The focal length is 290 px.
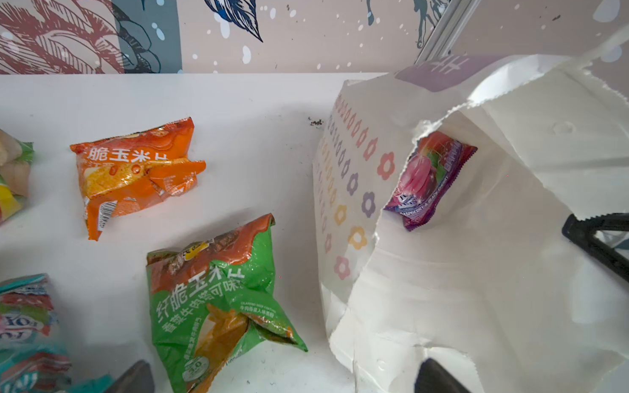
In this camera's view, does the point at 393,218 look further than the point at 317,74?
No

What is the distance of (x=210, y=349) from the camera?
212 millimetres

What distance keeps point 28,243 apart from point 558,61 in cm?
39.8

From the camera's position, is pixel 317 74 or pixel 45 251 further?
pixel 317 74

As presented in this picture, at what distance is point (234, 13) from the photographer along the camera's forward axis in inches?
18.12

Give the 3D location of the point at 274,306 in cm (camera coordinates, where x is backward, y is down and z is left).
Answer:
(-21.1, 7.8, 3.1)

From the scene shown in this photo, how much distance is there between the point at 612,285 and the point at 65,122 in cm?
52.9

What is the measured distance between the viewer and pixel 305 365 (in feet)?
0.833

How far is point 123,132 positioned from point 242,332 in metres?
0.288

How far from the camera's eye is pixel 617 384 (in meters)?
0.361

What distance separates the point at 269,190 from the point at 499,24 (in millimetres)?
575

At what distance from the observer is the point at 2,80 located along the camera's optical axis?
0.328 m

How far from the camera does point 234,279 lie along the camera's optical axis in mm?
218

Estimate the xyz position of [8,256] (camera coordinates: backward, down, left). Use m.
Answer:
(-0.220, 0.050, 0.269)

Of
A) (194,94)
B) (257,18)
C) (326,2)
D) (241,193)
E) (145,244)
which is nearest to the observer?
(145,244)

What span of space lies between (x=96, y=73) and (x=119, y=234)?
285 mm

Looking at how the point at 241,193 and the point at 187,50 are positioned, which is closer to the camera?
the point at 241,193

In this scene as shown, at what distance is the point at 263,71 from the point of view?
1.808ft

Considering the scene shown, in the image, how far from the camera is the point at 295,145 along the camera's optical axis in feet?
1.432

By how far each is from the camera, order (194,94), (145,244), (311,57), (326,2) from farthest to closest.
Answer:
1. (311,57)
2. (326,2)
3. (194,94)
4. (145,244)

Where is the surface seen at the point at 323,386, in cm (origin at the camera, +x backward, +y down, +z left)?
(-24.9, 15.8, -0.7)

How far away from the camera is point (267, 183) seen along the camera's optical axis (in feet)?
1.219

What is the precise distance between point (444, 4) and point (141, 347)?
788mm
